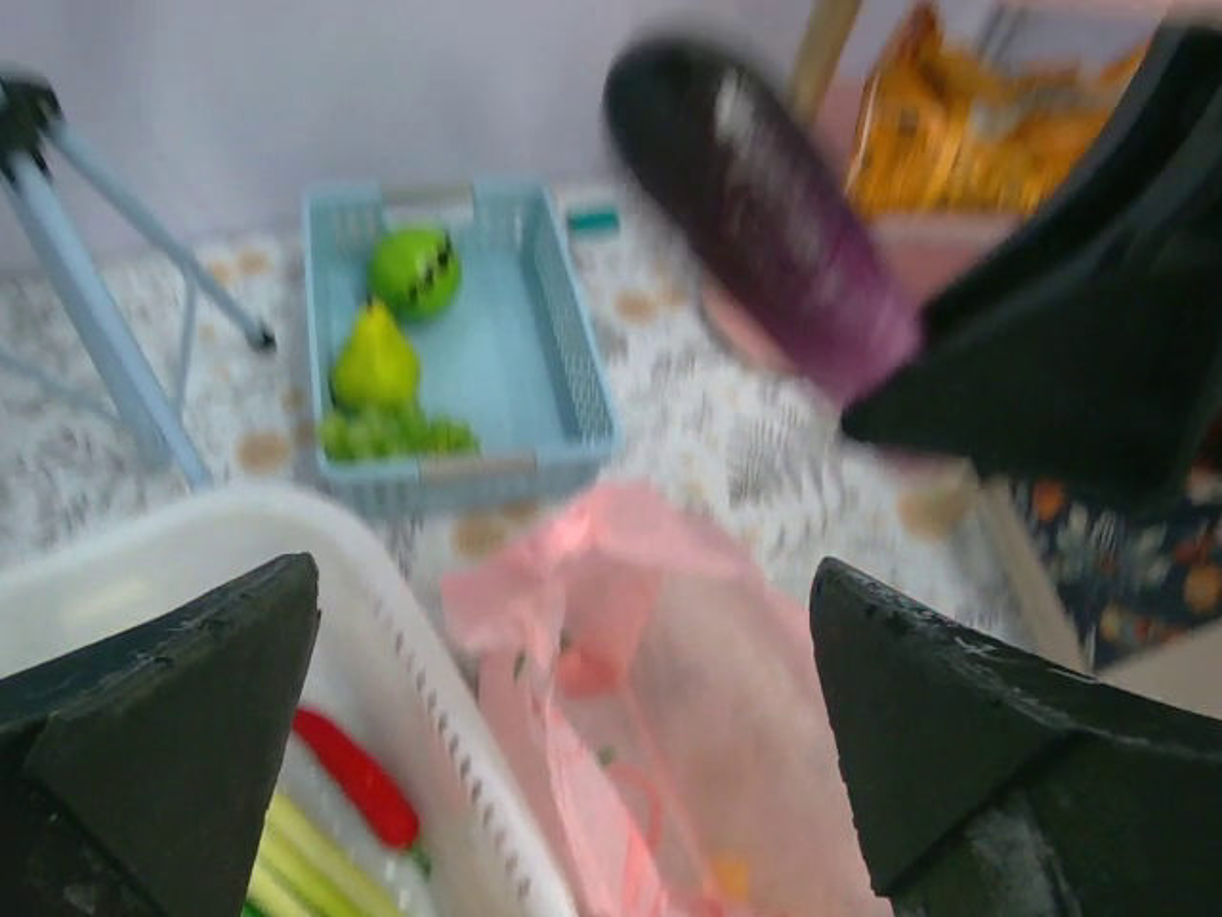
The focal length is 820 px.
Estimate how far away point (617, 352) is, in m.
0.740
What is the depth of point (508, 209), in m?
0.732
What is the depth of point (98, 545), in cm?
42.8
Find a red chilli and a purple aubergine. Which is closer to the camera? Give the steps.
Red chilli: pixel (348, 763), depth ≈ 49.0 cm
Purple aubergine: pixel (718, 153), depth ≈ 19.7 cm
Comparison: 19.7 < 49.0
Closer: purple aubergine
